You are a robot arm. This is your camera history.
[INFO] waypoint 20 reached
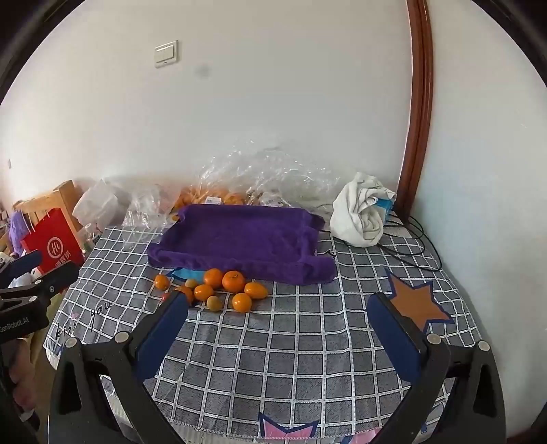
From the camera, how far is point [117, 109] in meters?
0.509
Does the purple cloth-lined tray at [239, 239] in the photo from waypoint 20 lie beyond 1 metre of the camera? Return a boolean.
False
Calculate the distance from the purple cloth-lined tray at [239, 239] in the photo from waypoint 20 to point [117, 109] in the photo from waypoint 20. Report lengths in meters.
0.694
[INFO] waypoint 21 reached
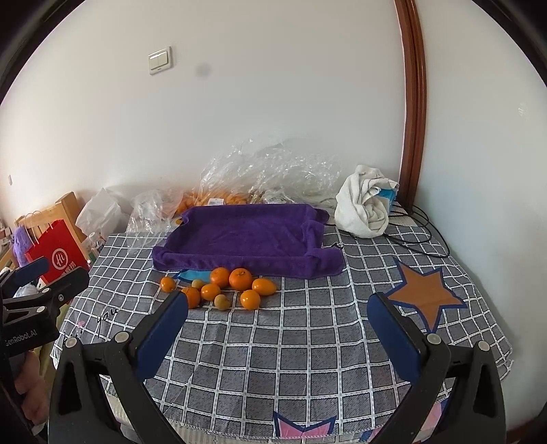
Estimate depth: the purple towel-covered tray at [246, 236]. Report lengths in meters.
0.498
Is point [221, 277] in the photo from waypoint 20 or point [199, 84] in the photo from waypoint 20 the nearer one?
point [221, 277] in the photo from waypoint 20
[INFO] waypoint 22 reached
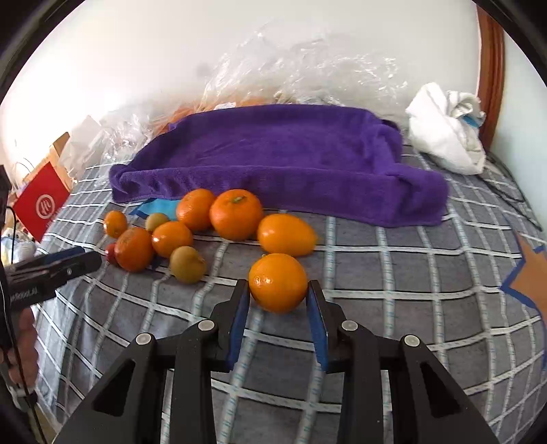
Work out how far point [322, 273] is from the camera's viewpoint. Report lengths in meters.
0.144
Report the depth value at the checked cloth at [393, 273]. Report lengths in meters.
0.135
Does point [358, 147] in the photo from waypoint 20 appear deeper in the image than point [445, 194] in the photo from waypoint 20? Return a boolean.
True
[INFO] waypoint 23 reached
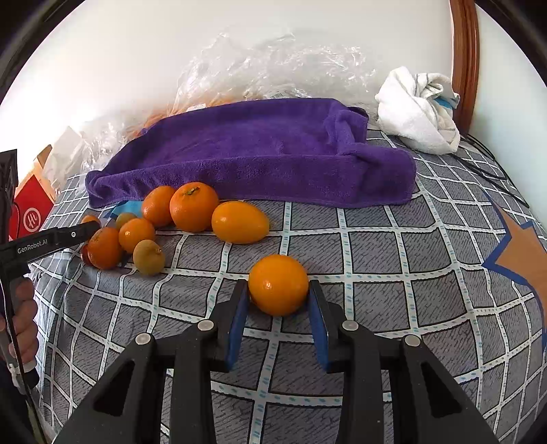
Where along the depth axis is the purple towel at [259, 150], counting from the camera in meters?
0.235
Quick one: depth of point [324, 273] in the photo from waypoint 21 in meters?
0.384
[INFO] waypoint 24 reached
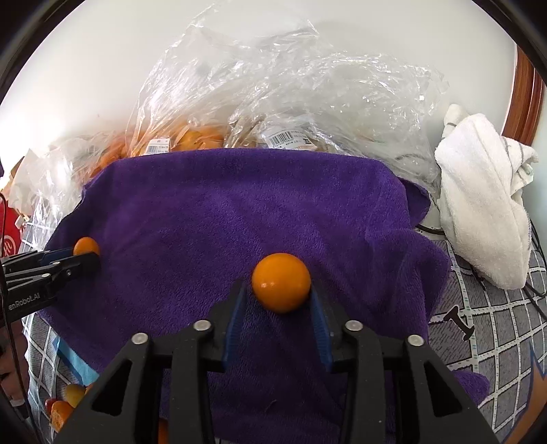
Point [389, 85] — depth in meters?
0.166
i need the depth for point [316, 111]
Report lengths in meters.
0.209
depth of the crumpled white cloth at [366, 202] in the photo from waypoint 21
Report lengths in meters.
0.481
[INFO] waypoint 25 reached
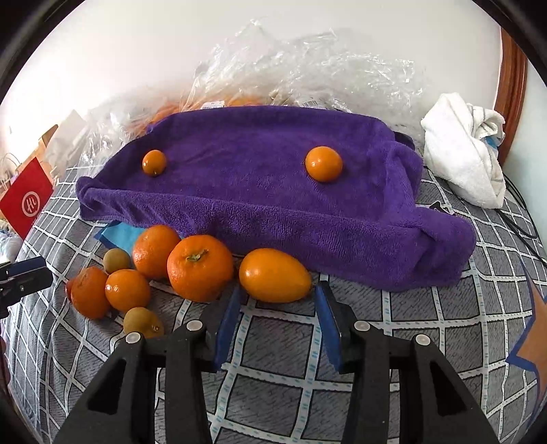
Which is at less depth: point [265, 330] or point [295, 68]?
point [265, 330]
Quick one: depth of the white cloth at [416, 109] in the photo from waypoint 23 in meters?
0.188
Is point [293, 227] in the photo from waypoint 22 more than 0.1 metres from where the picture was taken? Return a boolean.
True
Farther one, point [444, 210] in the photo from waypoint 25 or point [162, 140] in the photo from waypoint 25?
point [162, 140] in the photo from waypoint 25
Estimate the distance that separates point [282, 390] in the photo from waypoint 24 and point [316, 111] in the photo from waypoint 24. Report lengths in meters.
0.255
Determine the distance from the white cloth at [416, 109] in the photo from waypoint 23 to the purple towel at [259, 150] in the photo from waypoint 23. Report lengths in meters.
0.209
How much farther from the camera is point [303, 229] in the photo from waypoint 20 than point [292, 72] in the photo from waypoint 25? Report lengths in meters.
0.179
